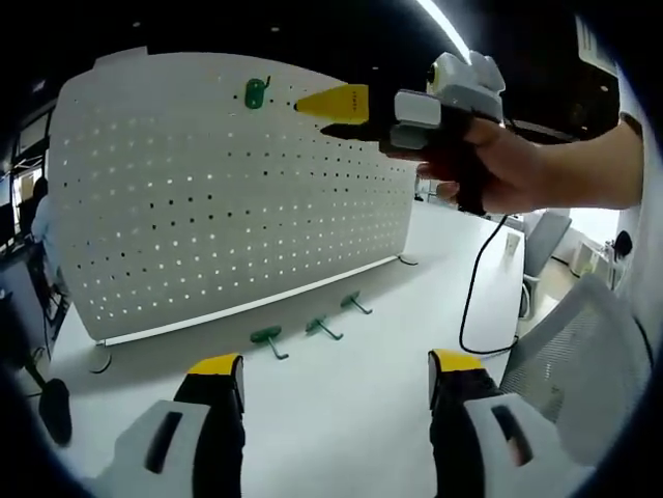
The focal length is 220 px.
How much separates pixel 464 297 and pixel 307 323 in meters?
0.332

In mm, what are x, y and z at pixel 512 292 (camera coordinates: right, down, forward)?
(465, 100, 426)

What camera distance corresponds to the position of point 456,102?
0.121 meters

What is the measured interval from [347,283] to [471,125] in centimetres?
35.7

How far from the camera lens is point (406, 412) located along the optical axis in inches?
7.03

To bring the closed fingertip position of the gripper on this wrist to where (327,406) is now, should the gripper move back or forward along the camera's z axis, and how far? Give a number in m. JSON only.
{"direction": "forward", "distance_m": 0.063}

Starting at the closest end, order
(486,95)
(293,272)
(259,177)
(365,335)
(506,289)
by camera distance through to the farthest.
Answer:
(486,95)
(259,177)
(365,335)
(293,272)
(506,289)

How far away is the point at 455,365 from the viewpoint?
0.269 feet

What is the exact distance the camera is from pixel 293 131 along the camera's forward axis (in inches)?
10.76

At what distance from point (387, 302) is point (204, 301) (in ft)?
0.996

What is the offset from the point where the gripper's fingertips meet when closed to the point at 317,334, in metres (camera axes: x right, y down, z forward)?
(-0.021, 0.062, 0.167)

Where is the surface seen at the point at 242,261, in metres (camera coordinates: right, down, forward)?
(-0.131, 0.012, 0.295)

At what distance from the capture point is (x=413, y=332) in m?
0.305

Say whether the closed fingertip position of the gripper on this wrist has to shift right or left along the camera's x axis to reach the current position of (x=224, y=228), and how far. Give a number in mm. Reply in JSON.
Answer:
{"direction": "left", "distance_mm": 142}

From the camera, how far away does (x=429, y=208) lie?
164.0cm

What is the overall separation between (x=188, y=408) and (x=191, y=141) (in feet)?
0.854

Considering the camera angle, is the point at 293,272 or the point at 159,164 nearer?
the point at 159,164

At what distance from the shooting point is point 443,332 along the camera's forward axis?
30.3 centimetres

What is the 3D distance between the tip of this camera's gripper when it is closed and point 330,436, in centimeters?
12.5

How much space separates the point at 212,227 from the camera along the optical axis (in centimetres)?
25.0

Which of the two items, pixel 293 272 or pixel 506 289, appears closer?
pixel 293 272

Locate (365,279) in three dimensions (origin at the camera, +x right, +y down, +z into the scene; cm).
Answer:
(6.4, 5.4, 45.3)

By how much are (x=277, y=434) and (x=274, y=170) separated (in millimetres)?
313

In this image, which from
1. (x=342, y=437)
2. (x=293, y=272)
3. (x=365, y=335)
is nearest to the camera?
(x=342, y=437)

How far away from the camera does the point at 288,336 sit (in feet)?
0.927

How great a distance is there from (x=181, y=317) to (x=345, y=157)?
365mm
